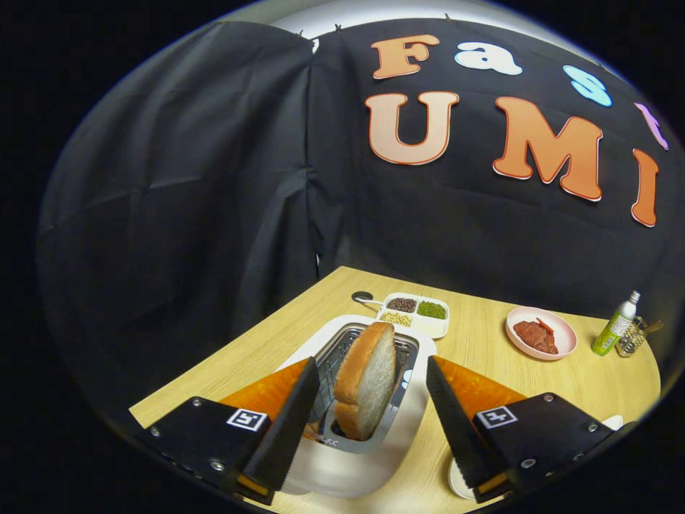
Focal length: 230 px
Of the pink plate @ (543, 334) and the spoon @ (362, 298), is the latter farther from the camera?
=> yes
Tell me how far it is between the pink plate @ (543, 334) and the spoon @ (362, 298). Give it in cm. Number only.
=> 45.2
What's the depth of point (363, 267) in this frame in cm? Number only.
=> 92.6
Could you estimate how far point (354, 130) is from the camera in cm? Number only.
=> 76.0
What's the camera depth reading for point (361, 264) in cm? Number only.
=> 92.8
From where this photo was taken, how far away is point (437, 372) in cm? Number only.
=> 11.3
